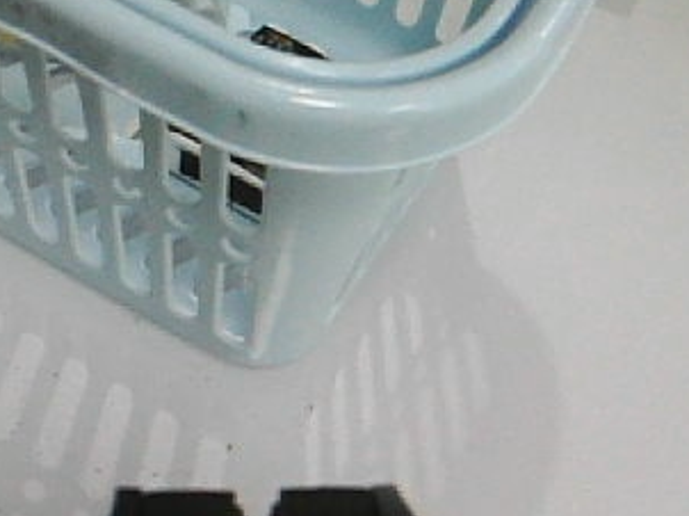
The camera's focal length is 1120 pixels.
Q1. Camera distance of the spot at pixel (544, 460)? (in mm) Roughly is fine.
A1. 407 millimetres

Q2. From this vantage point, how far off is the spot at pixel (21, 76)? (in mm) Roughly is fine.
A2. 327 millimetres

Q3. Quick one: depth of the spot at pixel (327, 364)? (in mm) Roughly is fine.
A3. 413 millimetres

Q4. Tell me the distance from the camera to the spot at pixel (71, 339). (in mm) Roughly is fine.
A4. 399 millimetres

